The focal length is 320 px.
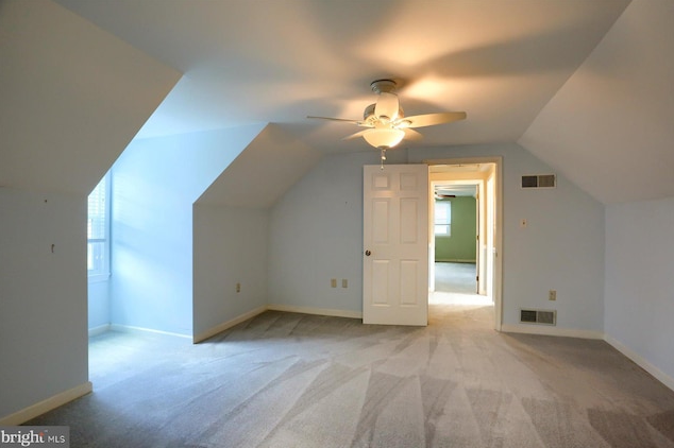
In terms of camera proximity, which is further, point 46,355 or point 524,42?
point 46,355

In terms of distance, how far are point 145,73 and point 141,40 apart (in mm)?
295

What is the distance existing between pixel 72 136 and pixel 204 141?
143 cm

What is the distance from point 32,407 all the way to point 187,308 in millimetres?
1446

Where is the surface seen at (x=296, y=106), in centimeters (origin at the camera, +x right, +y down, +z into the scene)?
(-35, -100, 275)

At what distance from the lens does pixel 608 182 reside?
309cm

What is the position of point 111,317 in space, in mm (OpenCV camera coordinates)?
(-2693, 1121, 3852)

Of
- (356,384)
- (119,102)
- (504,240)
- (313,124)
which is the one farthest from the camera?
(504,240)

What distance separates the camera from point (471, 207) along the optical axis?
11.2 m

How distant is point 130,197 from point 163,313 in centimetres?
139

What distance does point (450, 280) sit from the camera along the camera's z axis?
7322 mm

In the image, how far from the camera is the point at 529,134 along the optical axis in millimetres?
3384

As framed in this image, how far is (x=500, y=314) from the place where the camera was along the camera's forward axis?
3.86 meters

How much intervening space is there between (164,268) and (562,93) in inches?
158

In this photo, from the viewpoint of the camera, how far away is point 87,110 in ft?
6.49

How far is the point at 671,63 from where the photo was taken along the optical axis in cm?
156

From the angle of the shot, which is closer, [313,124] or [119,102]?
[119,102]

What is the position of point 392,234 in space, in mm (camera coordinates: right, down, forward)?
(709, 128, 4124)

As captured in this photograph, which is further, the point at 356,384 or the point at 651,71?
the point at 356,384

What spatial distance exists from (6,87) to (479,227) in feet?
20.6

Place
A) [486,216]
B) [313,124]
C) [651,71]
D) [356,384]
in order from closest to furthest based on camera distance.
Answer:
[651,71] < [356,384] < [313,124] < [486,216]

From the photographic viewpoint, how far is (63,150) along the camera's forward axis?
81.0 inches

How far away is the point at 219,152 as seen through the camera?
334cm
